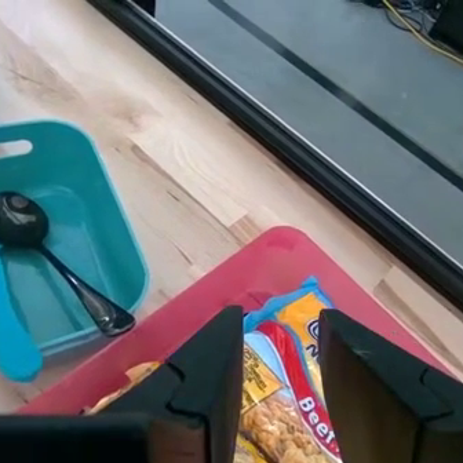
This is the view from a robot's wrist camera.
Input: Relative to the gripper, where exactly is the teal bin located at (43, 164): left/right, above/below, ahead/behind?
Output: 15.4cm to the left / 0.0cm up / 22.8cm forward
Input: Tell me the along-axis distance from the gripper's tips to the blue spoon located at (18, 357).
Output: 7.3cm
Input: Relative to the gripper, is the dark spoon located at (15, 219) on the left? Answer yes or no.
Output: yes
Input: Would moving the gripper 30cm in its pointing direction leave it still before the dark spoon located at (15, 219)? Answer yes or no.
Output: no
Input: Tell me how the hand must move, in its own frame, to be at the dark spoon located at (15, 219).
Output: 15.9cm to the left / 2.9cm down / 18.5cm forward
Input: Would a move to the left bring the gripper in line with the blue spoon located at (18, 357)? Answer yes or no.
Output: yes
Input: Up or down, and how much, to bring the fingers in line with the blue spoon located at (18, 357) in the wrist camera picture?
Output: 5.9cm down
